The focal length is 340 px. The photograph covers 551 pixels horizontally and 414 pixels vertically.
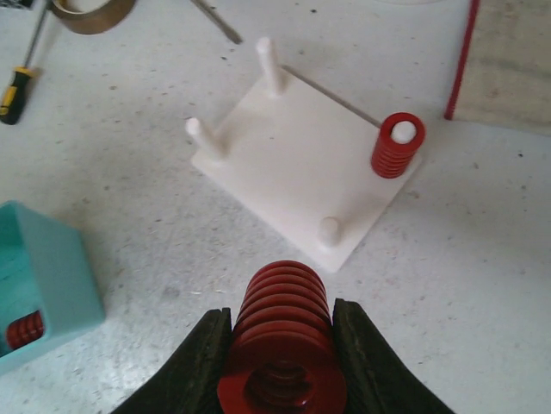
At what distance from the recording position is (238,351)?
7.9cm

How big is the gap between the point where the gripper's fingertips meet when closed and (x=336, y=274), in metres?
0.183

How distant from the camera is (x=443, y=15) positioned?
0.312 m

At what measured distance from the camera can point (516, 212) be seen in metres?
0.263

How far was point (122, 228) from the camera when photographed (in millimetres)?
305

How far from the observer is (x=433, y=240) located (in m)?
0.266

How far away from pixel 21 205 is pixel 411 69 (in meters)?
0.343

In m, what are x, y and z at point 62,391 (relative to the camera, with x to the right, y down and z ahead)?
(-0.175, 0.154, 0.276)

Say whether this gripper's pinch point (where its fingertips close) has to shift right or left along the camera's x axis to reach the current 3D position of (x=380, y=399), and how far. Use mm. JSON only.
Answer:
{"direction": "right", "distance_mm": 16}

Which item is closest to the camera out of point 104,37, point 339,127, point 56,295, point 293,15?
point 56,295

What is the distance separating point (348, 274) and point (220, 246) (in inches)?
4.30

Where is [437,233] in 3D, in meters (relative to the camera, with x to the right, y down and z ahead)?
(0.132, 0.022, 0.267)

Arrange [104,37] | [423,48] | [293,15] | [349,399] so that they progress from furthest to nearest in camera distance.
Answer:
[104,37], [293,15], [423,48], [349,399]

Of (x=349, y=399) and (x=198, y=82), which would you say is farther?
(x=198, y=82)

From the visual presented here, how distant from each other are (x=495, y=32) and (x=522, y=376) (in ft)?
0.907

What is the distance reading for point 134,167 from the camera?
0.318 metres

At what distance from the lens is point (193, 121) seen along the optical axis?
237mm

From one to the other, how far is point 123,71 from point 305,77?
0.623 feet

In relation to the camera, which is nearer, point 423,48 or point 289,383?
point 289,383

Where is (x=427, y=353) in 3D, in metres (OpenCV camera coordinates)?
(0.115, 0.110, 0.248)

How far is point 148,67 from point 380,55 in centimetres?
23.2

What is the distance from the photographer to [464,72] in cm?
27.8

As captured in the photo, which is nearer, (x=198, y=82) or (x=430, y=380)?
(x=430, y=380)

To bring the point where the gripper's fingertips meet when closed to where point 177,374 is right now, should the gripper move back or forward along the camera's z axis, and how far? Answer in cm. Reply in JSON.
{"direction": "back", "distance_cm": 3.8}

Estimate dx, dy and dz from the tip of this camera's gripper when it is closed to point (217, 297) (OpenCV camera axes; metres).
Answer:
(-0.047, 0.044, 0.183)

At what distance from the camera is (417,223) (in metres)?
0.271

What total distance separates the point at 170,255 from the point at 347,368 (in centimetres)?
24.4
